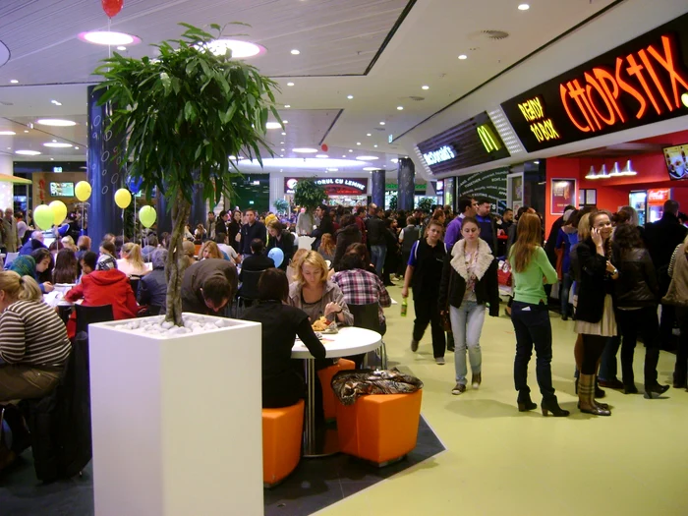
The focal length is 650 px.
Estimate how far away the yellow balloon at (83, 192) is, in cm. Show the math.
Endpoints: (83, 180), (83, 202)
Actual span ≈ 34.4 cm
Span in pixels = 202 - 180 = 22 px
Distance from the camera = focal length × actual span / span in pixels = 650 × 34.4 / 22 = 1016.4 cm
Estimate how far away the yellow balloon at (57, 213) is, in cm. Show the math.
Endpoints: (54, 200), (61, 224)
Actual span ≈ 35.5 cm
Span in pixels = √((61 - 54)² + (224 - 200)²) = 25 px
Distance from the camera = focal length × actual span / span in pixels = 650 × 35.5 / 25 = 923.0 cm
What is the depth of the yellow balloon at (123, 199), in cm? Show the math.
Endpoints: (122, 187), (122, 209)
Actual span ≈ 32.3 cm
Span in pixels = 209 - 187 = 22 px
Distance from the camera = focal length × actual span / span in pixels = 650 × 32.3 / 22 = 954.3 cm
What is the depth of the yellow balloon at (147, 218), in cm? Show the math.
Endpoints: (147, 205), (147, 228)
Actual span ≈ 36.8 cm
Span in pixels = 228 - 205 = 23 px
Distance from the camera = focal length × actual span / span in pixels = 650 × 36.8 / 23 = 1040.0 cm
